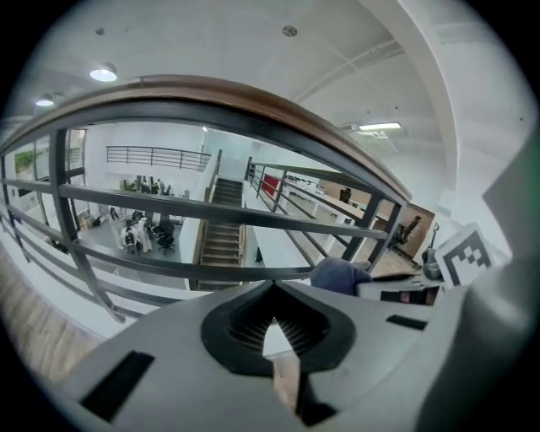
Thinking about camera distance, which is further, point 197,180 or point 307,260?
point 197,180

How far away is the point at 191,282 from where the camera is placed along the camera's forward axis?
267.6cm

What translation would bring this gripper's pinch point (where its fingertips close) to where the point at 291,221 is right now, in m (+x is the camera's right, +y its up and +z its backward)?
(0.039, 0.042, -0.213)

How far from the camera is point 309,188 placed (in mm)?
1955

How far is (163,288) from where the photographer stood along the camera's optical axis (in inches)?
24.99

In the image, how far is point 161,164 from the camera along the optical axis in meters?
4.590

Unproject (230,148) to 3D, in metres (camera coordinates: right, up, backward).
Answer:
(-2.510, 4.031, -6.802)

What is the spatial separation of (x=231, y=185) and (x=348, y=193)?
194.45 inches

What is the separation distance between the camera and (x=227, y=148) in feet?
22.098

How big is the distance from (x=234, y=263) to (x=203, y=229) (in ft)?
5.440

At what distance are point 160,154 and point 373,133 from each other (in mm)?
8393

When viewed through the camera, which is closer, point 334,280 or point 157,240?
point 334,280

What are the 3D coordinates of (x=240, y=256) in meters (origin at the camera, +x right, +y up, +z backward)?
(-1.117, -1.385, -4.221)

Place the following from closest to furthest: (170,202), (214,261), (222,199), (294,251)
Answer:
(170,202)
(294,251)
(214,261)
(222,199)

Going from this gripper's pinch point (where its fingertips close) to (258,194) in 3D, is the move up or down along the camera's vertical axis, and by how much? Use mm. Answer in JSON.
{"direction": "up", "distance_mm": 641}

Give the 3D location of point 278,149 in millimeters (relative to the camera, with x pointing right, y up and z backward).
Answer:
(251, 3556, -6265)

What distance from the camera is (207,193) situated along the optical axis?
4117 mm

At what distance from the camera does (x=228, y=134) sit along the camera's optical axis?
6463mm

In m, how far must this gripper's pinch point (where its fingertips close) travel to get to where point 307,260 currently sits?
1.138

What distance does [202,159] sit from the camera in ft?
18.018

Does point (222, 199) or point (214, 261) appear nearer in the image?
point (214, 261)

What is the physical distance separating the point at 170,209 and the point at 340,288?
35.5 cm

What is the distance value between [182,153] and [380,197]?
716.7 cm

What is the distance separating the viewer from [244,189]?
544.4cm

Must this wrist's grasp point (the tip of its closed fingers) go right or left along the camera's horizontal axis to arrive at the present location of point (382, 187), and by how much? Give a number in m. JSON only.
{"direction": "right", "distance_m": 0.370}

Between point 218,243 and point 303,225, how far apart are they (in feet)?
14.647

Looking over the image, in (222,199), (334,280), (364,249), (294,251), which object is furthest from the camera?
(222,199)
